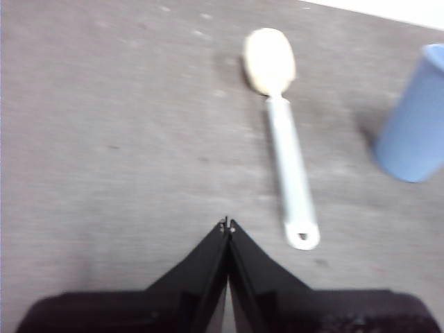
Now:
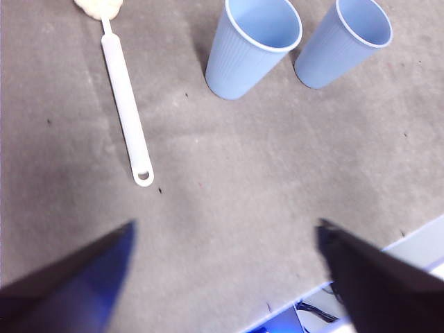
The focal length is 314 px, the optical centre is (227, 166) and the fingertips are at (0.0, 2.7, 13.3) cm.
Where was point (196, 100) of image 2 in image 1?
[365, 173]
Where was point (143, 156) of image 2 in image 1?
[304, 215]
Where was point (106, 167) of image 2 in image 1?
[256, 216]
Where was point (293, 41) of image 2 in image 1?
out of view
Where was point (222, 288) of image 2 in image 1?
out of view
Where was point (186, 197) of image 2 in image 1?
[360, 281]
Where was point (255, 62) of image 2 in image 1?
out of view
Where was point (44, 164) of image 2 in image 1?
[188, 195]
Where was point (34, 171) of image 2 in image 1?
[177, 199]
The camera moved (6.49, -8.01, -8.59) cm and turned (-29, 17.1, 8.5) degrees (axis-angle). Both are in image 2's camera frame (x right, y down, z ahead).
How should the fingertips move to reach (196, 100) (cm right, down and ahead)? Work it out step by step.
In image 1: (365, 173)
Lens distortion: small
Corrected for the turn = (365, 173) rotated by (29, -17.1, -8.5) degrees = (260, -8)
Parallax in y = -8 - 100 = -108 px
Pixels from centre = -8 - 166 = -174 px
Depth = (focal length * move down - pixels from centre * move ahead) / parallax = (314 * (-8.01) - (-174) * (-8.59)) / (-108) = (-2515.14 - 1494.66) / (-108) = -4009.8 / (-108) = 37.1 cm
Right of the camera = (x - centre x) * depth / focal length = (196 - 227) * 37.1 / 314 = -3.7 cm
Down from the camera = (y - centre y) * depth / focal length = (100 - 166) * 37.1 / 314 = -7.8 cm
From the fingertips = (right, down, depth) - fingertips = (-3.7, -7.8, 37.1) - (0.0, 2.7, 13.3) = (-3.7, -10.5, 23.8) cm
Between the fingers? no
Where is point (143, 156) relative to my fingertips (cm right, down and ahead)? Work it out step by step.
In image 1: (304, 215)
Lens distortion: small
Corrected for the turn = (304, 215) rotated by (29, -17.1, -8.5) degrees = (203, 46)
Parallax in y = 46 - 156 = -110 px
Pixels from centre = 46 - 166 = -120 px
Depth = (focal length * move down - pixels from centre * move ahead) / parallax = (314 * (-8.01) - (-120) * (-8.59)) / (-110) = (-2515.14 - 1030.8) / (-110) = -3545.94 / (-110) = 32.2 cm
Right of the camera = (x - centre x) * depth / focal length = (143 - 227) * 32.2 / 314 = -8.6 cm
Down from the camera = (y - centre y) * depth / focal length = (156 - 166) * 32.2 / 314 = -1.0 cm
From the fingertips = (right, down, depth) - fingertips = (-8.6, -1.0, 32.2) - (0.0, 2.7, 13.3) = (-8.6, -3.7, 18.9) cm
Between the fingers? no
